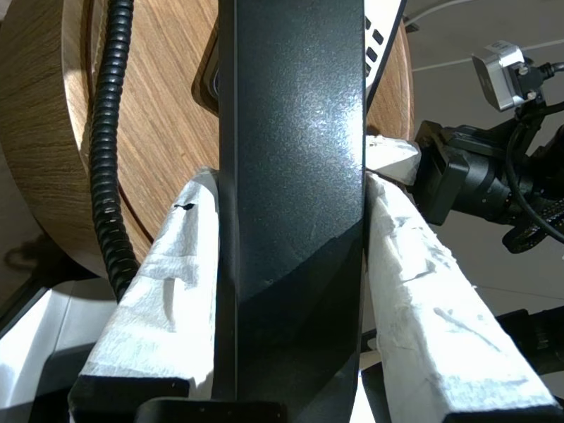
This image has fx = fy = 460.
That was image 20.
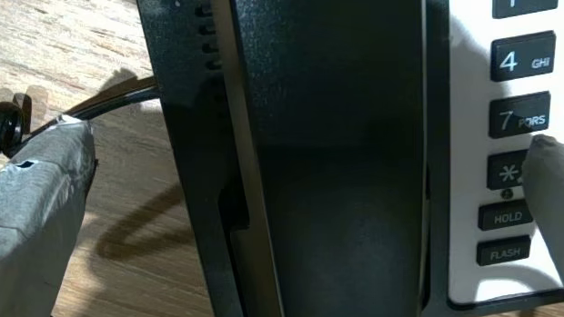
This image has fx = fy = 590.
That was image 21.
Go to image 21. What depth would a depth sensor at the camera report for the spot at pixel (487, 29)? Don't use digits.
one hundred thirty-eight millimetres
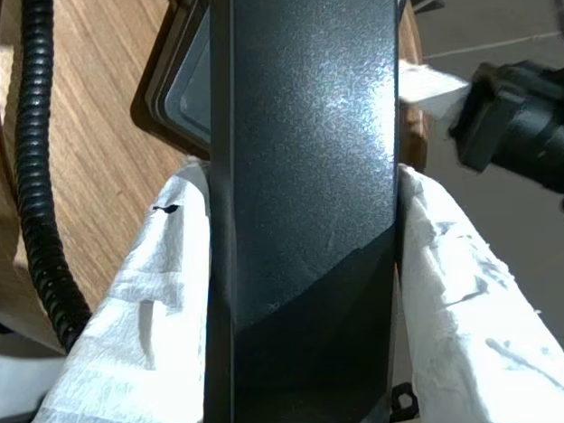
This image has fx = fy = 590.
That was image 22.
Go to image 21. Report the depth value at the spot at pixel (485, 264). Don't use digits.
one hundred sixty-five millimetres
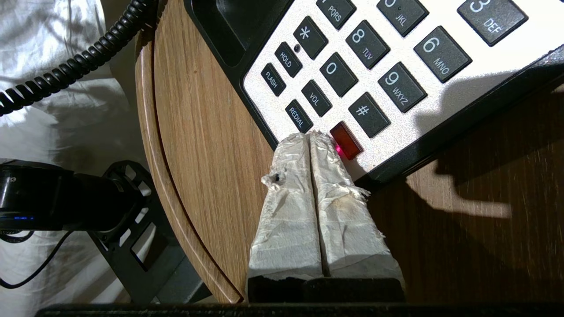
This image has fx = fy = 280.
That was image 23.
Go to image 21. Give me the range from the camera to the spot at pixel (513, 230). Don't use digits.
one hundred sixty-two millimetres
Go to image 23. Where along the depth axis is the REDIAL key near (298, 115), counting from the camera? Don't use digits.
one hundred twenty-eight millimetres
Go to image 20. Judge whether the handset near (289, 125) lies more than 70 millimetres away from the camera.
yes
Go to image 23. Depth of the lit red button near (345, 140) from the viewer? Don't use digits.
one hundred fifteen millimetres
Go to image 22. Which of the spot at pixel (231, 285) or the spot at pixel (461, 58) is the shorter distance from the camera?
the spot at pixel (231, 285)
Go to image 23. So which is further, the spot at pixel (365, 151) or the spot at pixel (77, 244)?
the spot at pixel (77, 244)
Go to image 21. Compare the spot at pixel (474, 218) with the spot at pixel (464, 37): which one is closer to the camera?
the spot at pixel (464, 37)
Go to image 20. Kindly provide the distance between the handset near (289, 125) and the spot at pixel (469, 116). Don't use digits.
one thousand seventy-one millimetres
